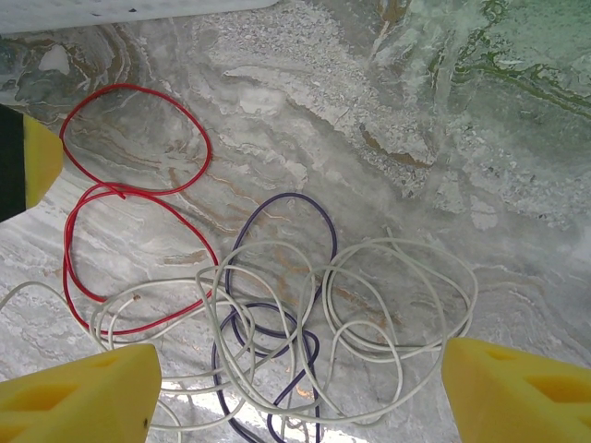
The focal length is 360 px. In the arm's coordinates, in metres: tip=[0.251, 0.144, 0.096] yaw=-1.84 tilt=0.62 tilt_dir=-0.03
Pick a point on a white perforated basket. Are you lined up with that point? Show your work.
White perforated basket: at (21, 16)
Spot straight below the gripper: (328, 321)
Gap right in the image ≈ -0.184 m
Gap up in the image ≈ 0.186 m
Image right, in the arm's axes = (cos(yaw), sin(yaw)) = (cos(-1.84), sin(-1.84)) = (-0.266, -0.964)
Image up, in the arm's axes = (-sin(yaw), cos(yaw)) = (0.964, -0.266)
Move = gap right × image right + gap up × image up = -0.184 × (-0.266, -0.964) + 0.186 × (0.964, -0.266) = (0.228, 0.128) m
Goal = tip + move = (0.251, 0.144) + (0.228, 0.128) = (0.479, 0.272) m
Length of the move = √(0.228² + 0.128²) = 0.261 m
Lined up (within 0.02 m)? 0.261 ≥ 0.02, so no
